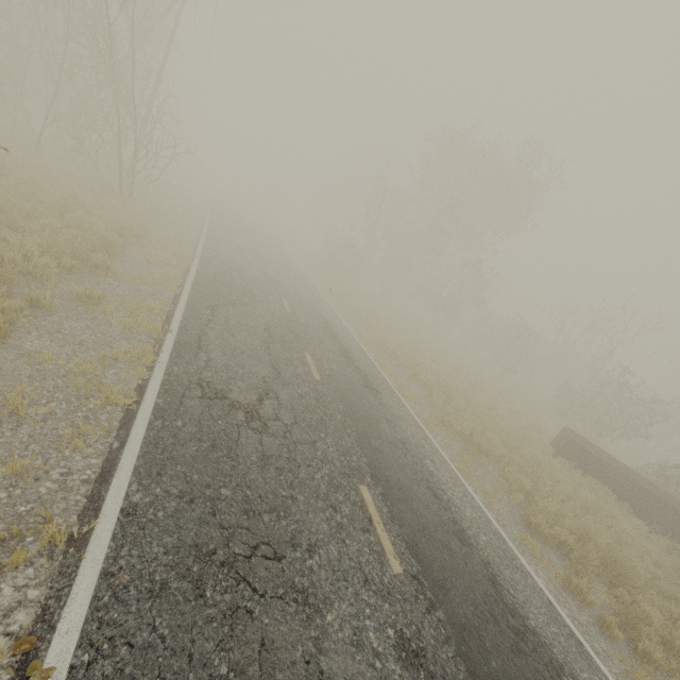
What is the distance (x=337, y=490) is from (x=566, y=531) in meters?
6.60

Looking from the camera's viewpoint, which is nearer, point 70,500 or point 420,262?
point 70,500

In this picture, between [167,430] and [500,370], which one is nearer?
[167,430]

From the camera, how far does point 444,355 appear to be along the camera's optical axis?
22.5m

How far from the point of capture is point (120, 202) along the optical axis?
14.1 meters

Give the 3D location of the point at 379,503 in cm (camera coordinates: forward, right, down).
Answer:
(579, 68, 278)

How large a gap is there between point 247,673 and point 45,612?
1729 mm

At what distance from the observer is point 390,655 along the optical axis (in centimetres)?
365

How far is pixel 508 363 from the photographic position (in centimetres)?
2989

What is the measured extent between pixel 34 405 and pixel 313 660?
4.35m

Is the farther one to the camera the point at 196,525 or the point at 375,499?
the point at 375,499

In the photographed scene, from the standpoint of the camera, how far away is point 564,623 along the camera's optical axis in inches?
225

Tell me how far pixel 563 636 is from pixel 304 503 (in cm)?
469

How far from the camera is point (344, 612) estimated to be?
3811mm

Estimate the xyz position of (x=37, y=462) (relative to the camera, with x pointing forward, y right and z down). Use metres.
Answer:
(3.82, -3.39, 1.38)

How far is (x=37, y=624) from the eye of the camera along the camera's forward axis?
2.68 meters

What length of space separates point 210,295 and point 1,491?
25.5 ft

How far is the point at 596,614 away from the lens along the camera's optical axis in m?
6.68

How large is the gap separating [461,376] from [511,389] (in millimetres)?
9716

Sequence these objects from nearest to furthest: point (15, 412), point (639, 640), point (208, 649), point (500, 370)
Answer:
1. point (208, 649)
2. point (15, 412)
3. point (639, 640)
4. point (500, 370)

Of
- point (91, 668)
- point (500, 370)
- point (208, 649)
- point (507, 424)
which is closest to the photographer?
point (91, 668)

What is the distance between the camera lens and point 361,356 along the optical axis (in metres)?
13.2

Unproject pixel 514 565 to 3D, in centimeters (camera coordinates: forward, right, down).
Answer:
(637, 327, 423)
